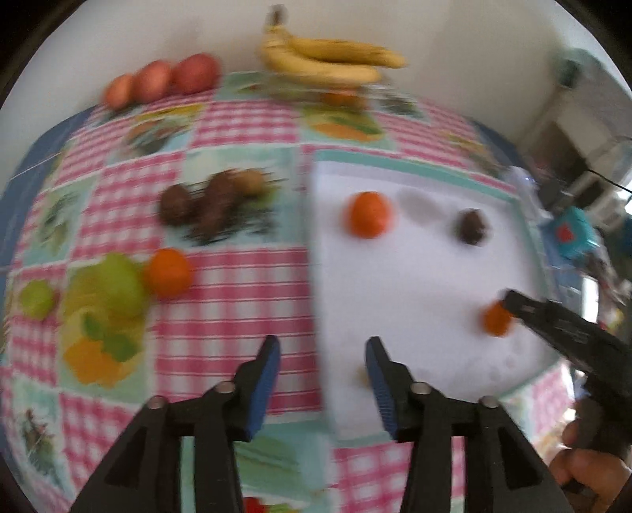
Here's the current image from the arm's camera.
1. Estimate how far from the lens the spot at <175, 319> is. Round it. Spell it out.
fifteen centimetres
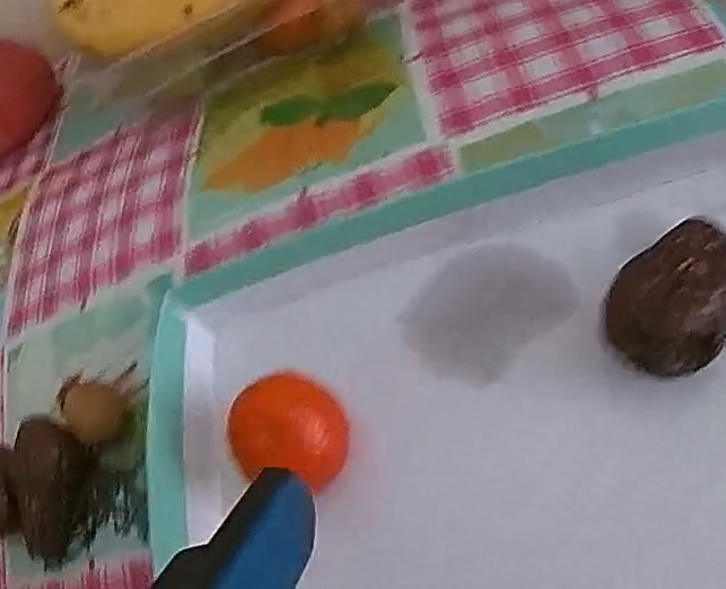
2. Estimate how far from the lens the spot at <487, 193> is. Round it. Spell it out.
twenty-three centimetres
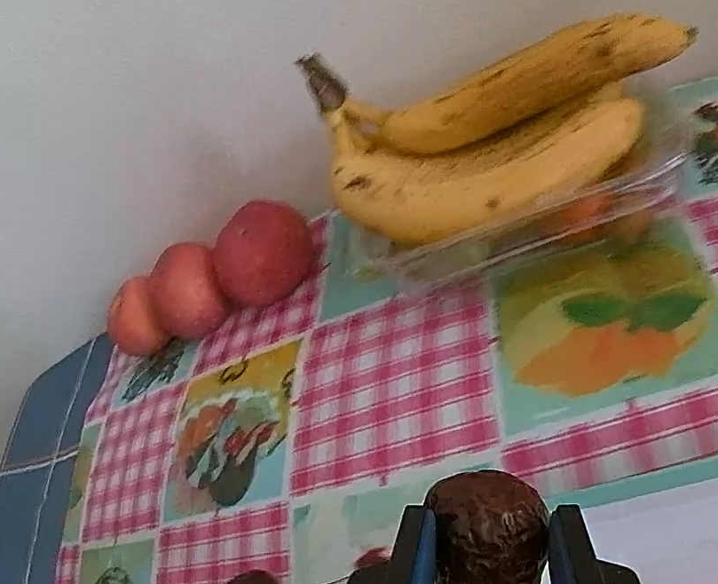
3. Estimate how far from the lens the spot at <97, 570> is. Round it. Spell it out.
thirty-six centimetres
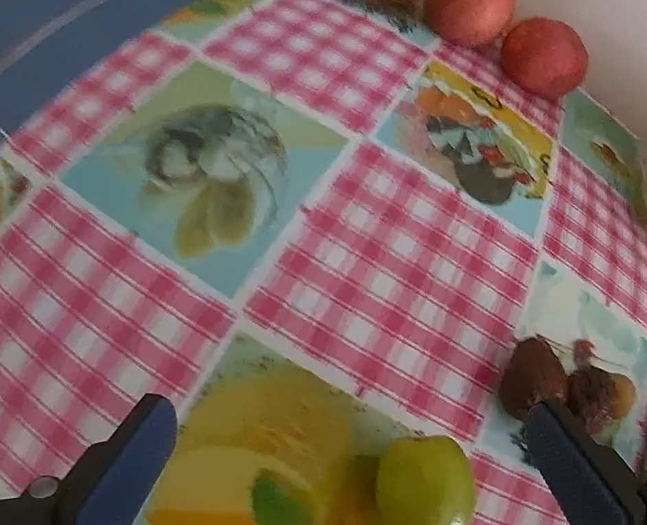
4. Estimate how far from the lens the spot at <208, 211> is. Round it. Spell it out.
twenty centimetres
